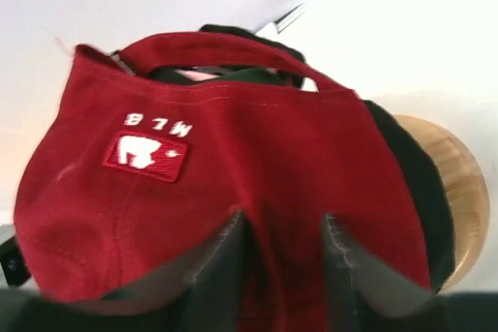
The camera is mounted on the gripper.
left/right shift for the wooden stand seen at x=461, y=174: Right by 121 mm.
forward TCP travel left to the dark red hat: 11 mm.
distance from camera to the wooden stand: 292 mm.
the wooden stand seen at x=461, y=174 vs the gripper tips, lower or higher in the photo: Higher.
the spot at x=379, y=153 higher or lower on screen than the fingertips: Higher.
